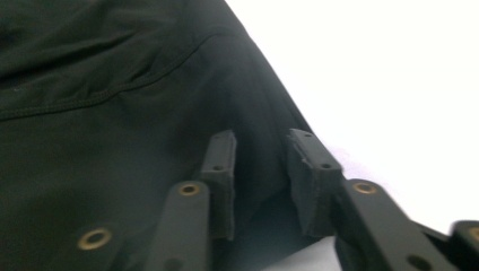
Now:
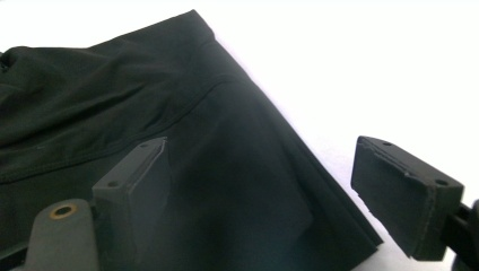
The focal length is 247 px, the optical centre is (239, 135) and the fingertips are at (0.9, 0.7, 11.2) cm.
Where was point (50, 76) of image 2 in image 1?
[32, 14]
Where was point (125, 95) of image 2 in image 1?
[113, 42]
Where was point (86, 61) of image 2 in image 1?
[72, 1]
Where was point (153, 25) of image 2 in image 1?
out of view
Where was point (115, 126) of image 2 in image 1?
[100, 75]
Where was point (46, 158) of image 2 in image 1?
[24, 102]
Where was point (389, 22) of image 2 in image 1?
out of view
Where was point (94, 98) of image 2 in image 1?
[78, 42]
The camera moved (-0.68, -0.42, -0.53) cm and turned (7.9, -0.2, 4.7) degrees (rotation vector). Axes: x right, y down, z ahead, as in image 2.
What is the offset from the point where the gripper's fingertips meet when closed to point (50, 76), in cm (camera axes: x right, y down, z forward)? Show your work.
In image 1: (32, 14)
Lens distortion: small, but the shift is too small to rely on once the turn is undone
Estimated depth: about 21.6 cm
Right of the camera: about -16.7 cm
Down from the camera: about -5.2 cm
Offset = (right, down, depth) - fingertips = (-16.7, -5.2, 21.6) - (0.9, 0.7, 11.2) = (-17.6, -5.9, 10.4) cm
Between the fingers? no
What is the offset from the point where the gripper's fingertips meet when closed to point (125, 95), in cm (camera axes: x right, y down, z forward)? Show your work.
In image 1: (113, 42)
Lens distortion: small
Corrected for the turn = (113, 42) rotated by (-7.9, 0.2, -4.7) degrees = (113, 89)
Parallax in x = 113 - 125 = -12 px
Pixels from centre = 113 - 239 = -126 px
Depth = (focal length * move right - pixels from centre * move ahead) / parallax = (247 * (-0.68) - (-126) * (-0.53)) / (-12) = (-167.96 - 66.78) / (-12) = -234.74 / (-12) = 19.6 cm
Right of the camera = (x - centre x) * depth / focal length = (125 - 239) * 19.6 / 247 = -9.0 cm
Down from the camera = (y - centre y) * depth / focal length = (95 - 135) * 19.6 / 247 = -3.2 cm
Offset = (right, down, depth) - fingertips = (-9.0, -3.2, 19.6) - (0.9, 0.7, 11.2) = (-9.9, -3.9, 8.4) cm
Between the fingers? no
